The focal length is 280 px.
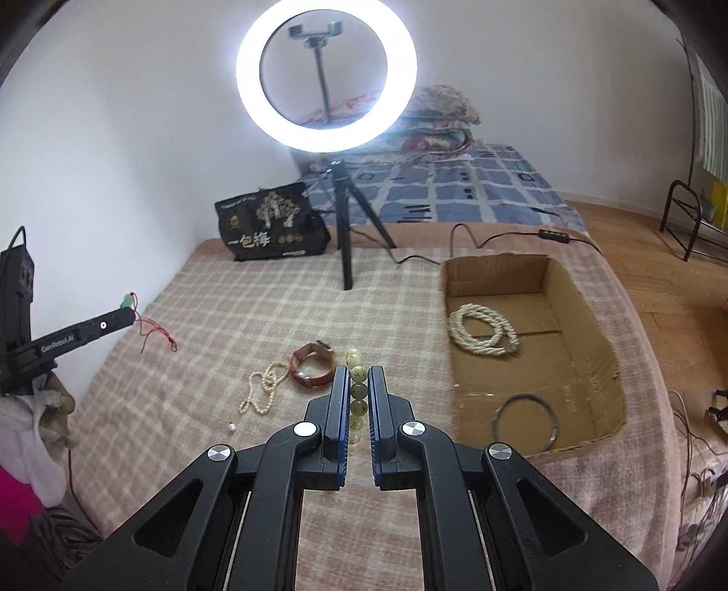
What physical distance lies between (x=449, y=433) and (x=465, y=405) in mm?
34

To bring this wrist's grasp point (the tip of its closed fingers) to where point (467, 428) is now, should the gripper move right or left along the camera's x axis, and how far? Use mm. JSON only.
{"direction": "right", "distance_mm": 103}

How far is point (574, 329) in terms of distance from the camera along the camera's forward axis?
0.258 m

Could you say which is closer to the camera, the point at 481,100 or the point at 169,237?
the point at 169,237

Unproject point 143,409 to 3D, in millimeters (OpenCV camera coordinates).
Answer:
(-332, 167, 315)

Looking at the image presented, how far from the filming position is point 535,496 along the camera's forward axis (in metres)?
0.047

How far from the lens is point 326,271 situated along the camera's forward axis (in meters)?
0.492

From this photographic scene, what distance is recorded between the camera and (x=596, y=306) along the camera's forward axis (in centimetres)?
29.8

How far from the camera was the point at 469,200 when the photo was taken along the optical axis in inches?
26.01

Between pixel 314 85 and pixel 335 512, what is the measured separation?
5.507ft

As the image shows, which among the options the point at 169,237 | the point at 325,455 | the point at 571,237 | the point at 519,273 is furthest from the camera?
the point at 169,237

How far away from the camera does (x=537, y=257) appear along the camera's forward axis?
32.1 cm

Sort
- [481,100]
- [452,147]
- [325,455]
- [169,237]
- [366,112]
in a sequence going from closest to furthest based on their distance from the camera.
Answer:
[325,455] → [366,112] → [169,237] → [452,147] → [481,100]

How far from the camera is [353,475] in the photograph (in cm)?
22.8

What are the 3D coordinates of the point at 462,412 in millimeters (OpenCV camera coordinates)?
(104, 109, 249)

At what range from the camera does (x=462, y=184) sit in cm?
75.8

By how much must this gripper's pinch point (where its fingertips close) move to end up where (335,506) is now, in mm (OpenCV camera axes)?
(-22, 150, 77)

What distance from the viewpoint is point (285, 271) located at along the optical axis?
0.521m

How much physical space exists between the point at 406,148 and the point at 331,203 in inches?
18.38

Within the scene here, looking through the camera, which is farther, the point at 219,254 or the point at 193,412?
the point at 219,254

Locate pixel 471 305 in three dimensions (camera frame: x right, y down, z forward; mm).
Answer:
(144, 4, 337)

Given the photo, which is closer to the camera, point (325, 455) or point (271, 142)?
point (325, 455)

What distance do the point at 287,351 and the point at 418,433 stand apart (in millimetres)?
312

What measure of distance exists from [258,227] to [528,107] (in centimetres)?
149.4

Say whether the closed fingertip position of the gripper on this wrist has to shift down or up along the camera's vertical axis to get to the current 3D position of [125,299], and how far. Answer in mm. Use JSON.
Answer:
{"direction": "up", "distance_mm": 39}

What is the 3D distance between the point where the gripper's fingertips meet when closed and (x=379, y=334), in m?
0.230

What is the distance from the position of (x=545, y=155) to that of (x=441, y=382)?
1.583 meters
